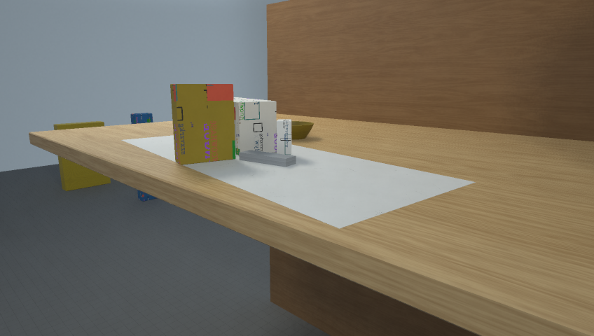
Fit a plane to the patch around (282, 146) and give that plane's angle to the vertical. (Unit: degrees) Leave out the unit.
0
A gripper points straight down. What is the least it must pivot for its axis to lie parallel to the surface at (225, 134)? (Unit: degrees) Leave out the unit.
0
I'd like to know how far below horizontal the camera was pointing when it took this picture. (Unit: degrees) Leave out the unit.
13
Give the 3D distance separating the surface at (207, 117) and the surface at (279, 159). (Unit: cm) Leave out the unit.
13
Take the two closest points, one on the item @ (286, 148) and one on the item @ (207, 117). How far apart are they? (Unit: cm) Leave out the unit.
7
